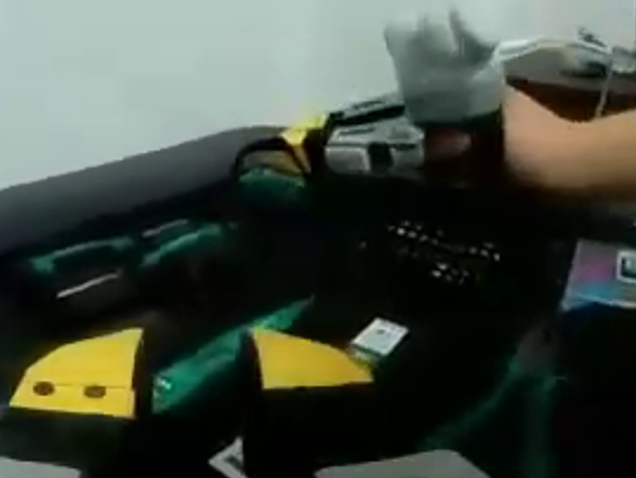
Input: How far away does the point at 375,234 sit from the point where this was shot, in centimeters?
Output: 29.9 cm
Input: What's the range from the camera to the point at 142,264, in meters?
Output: 0.258 m
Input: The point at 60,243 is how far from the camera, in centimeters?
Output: 26.4 cm
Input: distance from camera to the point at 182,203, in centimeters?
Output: 33.7 cm
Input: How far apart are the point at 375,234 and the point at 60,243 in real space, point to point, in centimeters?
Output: 18.6 cm
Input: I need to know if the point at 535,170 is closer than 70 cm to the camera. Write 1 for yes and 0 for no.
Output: 1
